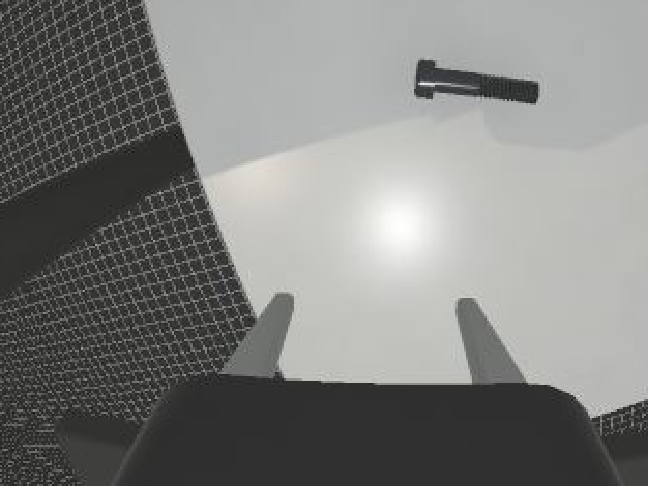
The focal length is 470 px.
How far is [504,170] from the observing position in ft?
0.740

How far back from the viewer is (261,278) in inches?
10.54

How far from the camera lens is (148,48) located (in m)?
0.907

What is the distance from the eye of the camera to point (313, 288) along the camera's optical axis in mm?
266

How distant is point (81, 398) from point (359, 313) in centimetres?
142.8

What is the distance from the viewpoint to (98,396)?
4.338 ft

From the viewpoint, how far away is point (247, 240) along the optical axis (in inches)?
10.23

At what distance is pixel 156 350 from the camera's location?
1.207 metres

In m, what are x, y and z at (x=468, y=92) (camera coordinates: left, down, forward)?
(-0.066, -0.070, 0.201)

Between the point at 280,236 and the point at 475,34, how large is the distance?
0.481 feet

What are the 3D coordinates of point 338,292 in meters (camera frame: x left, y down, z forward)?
(-0.008, 0.028, 0.265)

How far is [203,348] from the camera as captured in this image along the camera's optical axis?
117.9cm

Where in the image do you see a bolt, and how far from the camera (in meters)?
(470, 83), 0.198 meters

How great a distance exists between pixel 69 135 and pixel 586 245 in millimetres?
1120
